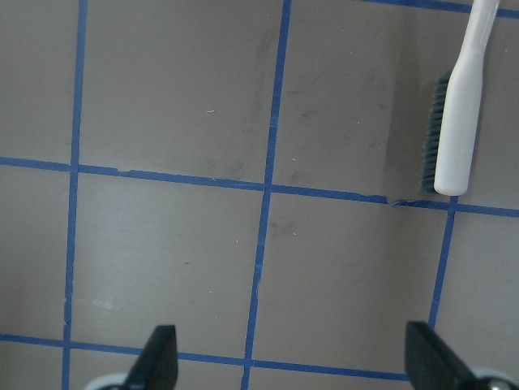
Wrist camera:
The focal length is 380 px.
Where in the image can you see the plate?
This photo doesn't show any plate.
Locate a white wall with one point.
I don't see the white wall anywhere in the frame.
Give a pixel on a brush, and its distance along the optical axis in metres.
(459, 139), 0.412 meters
